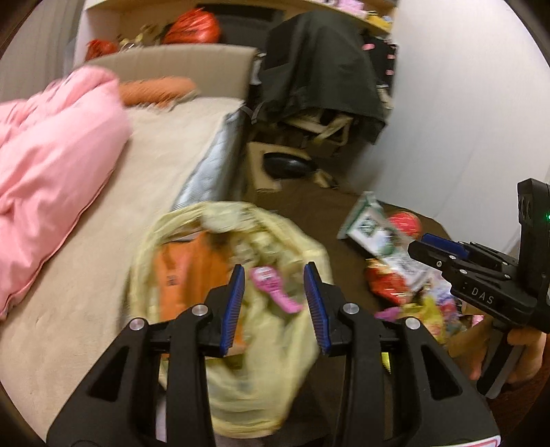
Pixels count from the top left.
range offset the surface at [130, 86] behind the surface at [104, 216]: 50.2 cm.
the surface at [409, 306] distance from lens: 21.7 cm.
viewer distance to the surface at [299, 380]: 16.3 cm.
